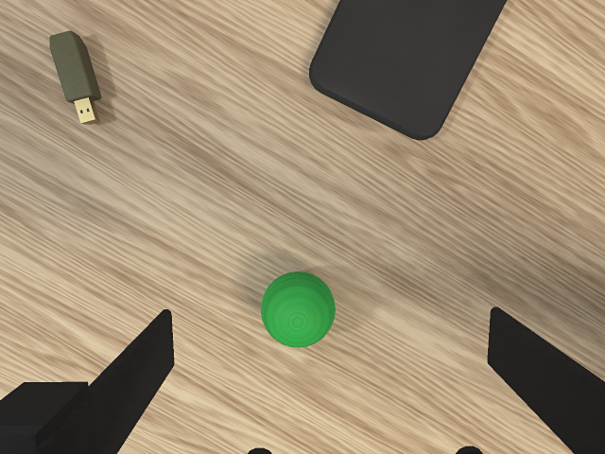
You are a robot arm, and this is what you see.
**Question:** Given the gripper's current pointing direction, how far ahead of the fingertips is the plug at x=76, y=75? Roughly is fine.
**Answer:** 3 inches.

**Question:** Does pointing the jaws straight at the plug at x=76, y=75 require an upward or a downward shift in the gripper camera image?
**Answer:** Up.

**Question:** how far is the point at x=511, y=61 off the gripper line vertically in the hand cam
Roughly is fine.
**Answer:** 5 inches up.

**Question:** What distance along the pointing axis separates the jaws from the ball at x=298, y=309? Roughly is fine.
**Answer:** 2 inches.

